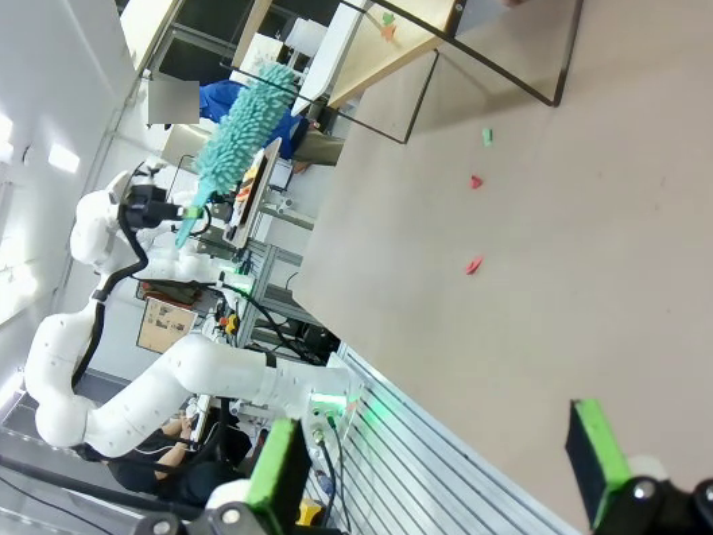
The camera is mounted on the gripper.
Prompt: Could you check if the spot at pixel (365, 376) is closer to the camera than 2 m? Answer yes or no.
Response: Yes.

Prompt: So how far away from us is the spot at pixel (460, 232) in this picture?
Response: 0.601 m.

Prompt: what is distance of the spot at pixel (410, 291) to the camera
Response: 0.671 m.

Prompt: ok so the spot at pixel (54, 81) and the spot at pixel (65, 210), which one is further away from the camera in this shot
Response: The spot at pixel (65, 210).

